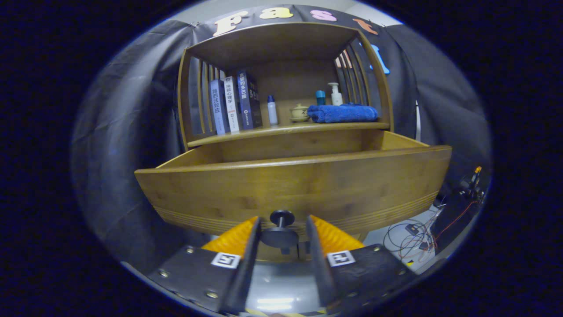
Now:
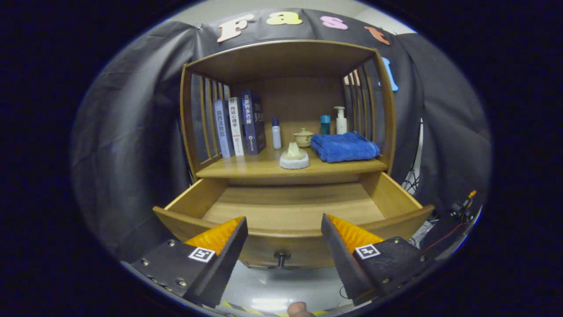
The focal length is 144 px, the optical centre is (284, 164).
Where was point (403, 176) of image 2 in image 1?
hidden
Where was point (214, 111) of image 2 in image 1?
[210, 89]
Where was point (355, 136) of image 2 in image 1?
[351, 104]
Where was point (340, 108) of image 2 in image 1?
[334, 84]
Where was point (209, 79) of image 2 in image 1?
[206, 62]
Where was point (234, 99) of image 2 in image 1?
[229, 78]
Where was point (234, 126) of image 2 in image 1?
[229, 102]
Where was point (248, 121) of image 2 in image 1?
[243, 96]
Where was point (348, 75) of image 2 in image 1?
[339, 56]
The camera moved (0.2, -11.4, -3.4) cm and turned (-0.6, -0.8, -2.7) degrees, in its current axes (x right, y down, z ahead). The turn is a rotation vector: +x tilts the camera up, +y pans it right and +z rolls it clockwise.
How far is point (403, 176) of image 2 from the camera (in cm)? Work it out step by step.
Match in image 1: hidden, so can't triangulate
Depth: about 76.1 cm
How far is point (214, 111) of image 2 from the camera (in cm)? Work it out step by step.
Match in image 1: (210, 89)
Lens distortion: too large to triangulate
Depth: about 45.9 cm
